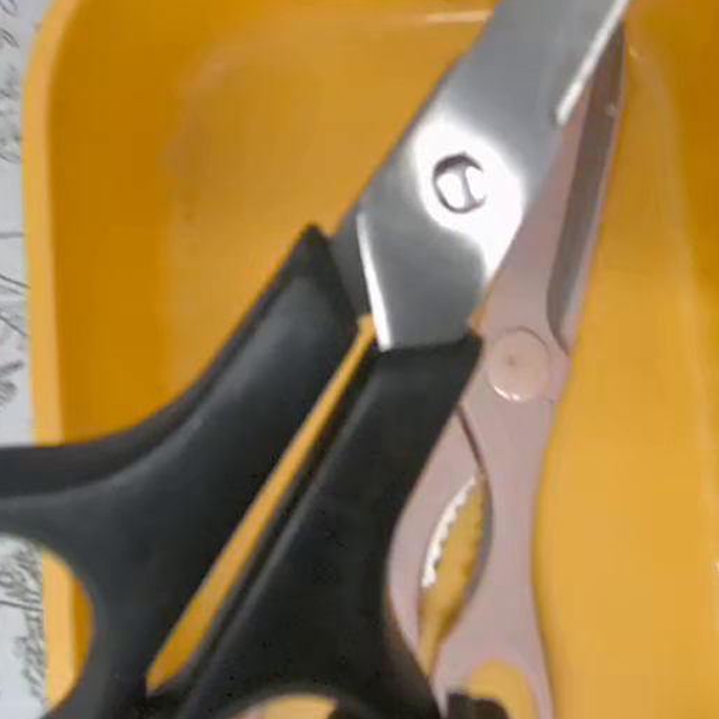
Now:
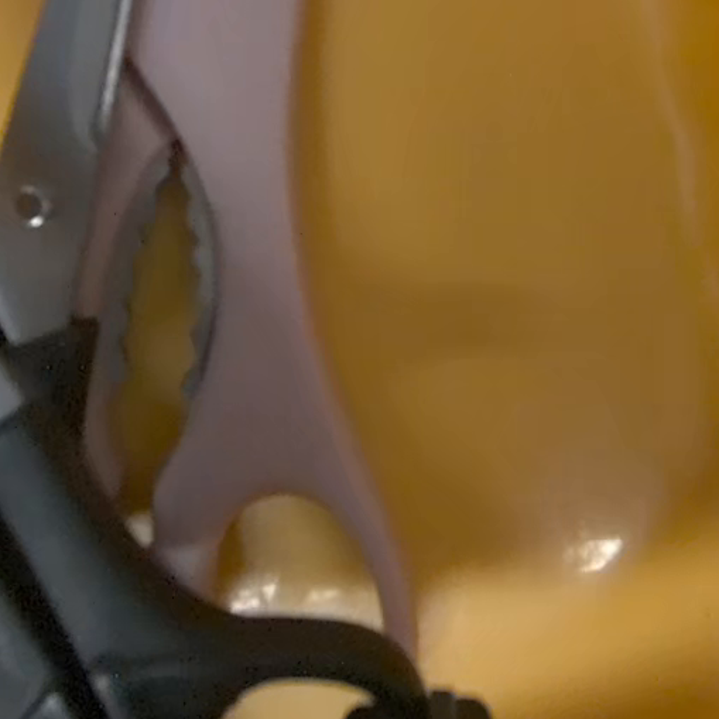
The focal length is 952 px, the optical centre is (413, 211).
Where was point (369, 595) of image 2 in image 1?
out of view
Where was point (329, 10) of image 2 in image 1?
[560, 422]
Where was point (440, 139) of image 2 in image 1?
[603, 492]
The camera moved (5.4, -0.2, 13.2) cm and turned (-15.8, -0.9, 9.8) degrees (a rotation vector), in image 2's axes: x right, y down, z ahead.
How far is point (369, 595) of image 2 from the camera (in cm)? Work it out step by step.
Same point in image 1: out of view, so can't triangulate
Depth by eye ≈ 12.2 cm
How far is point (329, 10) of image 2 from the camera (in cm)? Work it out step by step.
Same point in image 1: (560, 422)
Lens distortion: small, but non-square pixels can throw off triangulation
Depth by eye ≈ 11.3 cm
